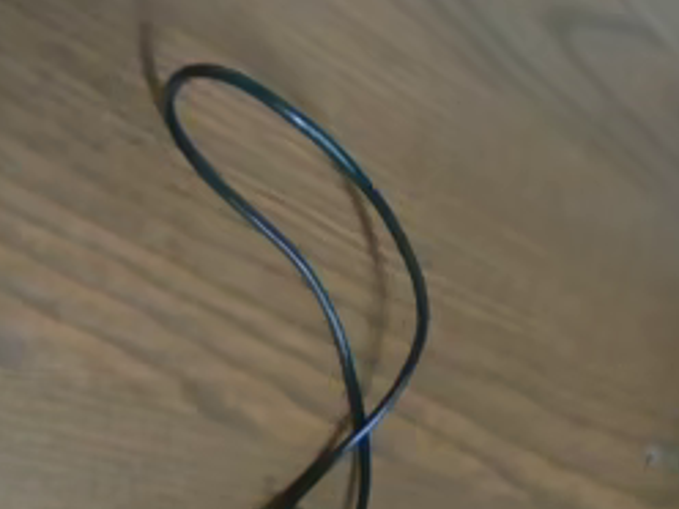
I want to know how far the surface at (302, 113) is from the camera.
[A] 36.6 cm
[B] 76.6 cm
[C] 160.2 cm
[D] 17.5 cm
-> A
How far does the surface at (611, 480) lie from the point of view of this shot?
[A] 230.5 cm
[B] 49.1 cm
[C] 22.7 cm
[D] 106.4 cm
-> B
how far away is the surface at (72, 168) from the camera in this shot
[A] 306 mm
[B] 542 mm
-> A
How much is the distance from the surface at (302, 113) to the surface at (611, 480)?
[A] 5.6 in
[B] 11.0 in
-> B
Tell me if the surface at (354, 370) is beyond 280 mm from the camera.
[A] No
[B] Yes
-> B
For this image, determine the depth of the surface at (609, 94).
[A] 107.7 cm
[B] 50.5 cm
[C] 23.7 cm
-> B
